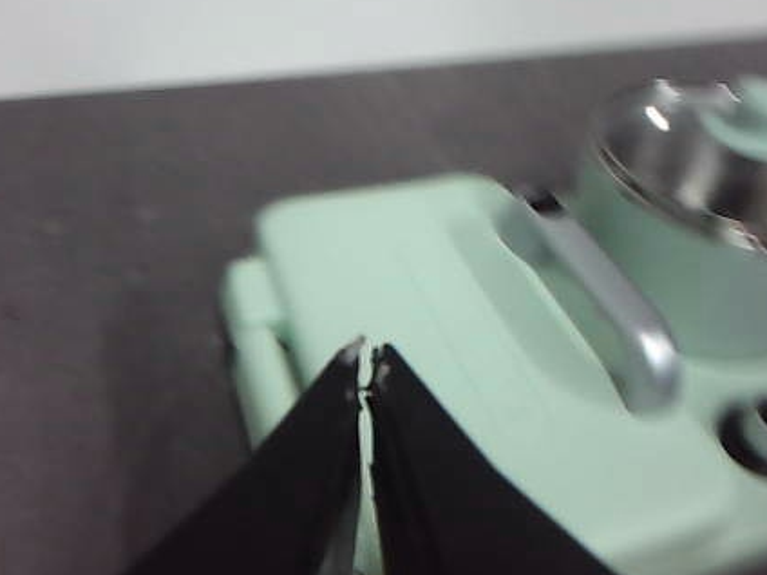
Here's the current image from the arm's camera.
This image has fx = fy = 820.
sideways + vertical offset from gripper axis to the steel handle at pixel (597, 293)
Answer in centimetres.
Right 11.0 centimetres and down 12.0 centimetres

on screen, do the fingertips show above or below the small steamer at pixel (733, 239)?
Below

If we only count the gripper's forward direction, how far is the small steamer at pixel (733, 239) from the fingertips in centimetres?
26.4 centimetres

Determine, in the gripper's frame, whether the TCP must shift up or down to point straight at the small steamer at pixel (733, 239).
Down

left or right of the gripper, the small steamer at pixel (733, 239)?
Right

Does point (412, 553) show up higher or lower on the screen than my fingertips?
Lower

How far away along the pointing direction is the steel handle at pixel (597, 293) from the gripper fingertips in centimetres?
24.5 centimetres

